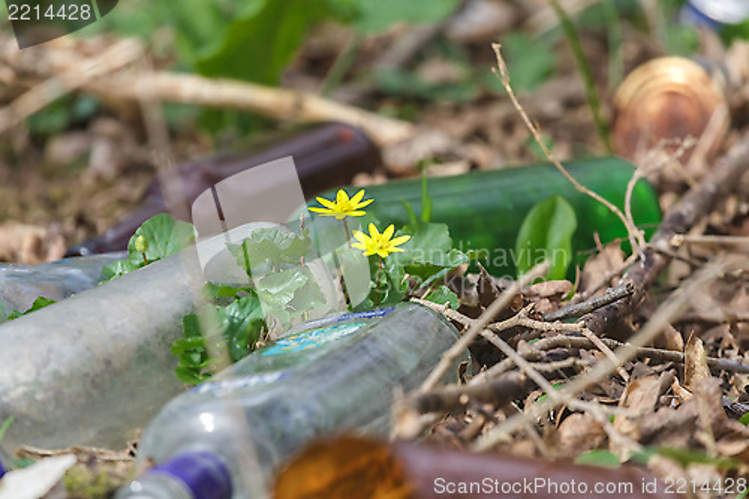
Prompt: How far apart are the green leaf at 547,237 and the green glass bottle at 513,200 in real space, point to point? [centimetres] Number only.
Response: 4.9

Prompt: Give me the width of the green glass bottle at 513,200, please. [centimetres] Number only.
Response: 6.8

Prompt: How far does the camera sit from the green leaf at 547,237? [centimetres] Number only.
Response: 74.9

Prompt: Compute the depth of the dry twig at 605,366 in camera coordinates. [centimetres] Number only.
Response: 54.9

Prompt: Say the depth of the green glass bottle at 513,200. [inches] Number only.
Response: 31.1

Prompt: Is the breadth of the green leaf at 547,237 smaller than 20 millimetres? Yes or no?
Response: no

